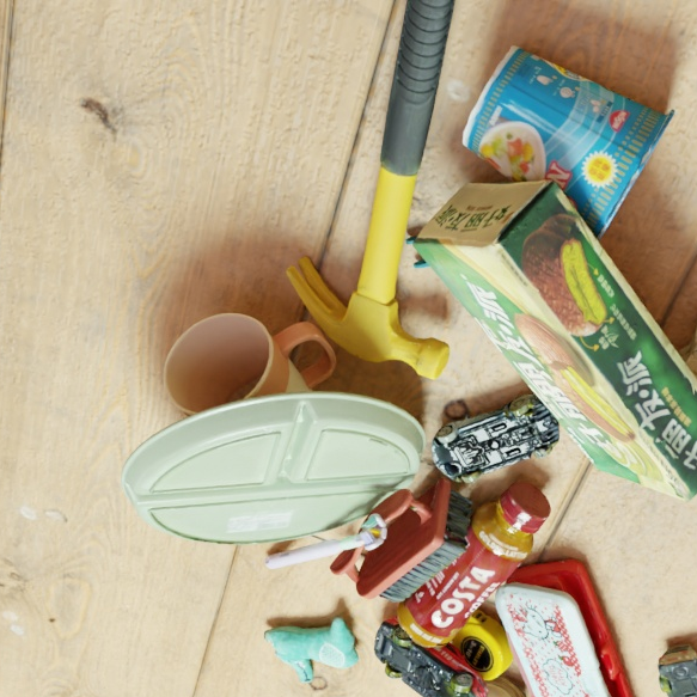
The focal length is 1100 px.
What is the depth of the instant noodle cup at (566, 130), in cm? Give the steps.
Edges: (486, 82), (640, 173)
Actual size ~ 11.4 cm
Size in the image = sqrt((640 - 486)**2 + (173 - 82)**2) = 179 px
Distance from the camera = focal length * actual size / size in the image = 1100 * 11.4 / 179 = 70.1 cm
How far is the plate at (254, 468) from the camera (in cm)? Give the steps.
Edges: (126, 496), (425, 437)
Actual size ~ 23.2 cm
Size in the image = sqrt((425 - 126)**2 + (496 - 437)**2) = 305 px
Distance from the camera = focal length * actual size / size in the image = 1100 * 23.2 / 305 = 83.7 cm
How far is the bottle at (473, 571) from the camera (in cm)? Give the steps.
Edges: (540, 490), (411, 639)
Actual size ~ 16.5 cm
Size in the image = sqrt((540 - 411)**2 + (639 - 490)**2) = 197 px
Distance from the camera = focal length * actual size / size in the image = 1100 * 16.5 / 197 = 92.1 cm
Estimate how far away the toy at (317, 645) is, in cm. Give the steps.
Edges: (275, 654), (355, 640)
Actual size ~ 7.6 cm
Size in the image = sqrt((355 - 275)**2 + (654 - 640)**2) = 81 px
Distance from the camera = focal length * actual size / size in the image = 1100 * 7.6 / 81 = 103.2 cm
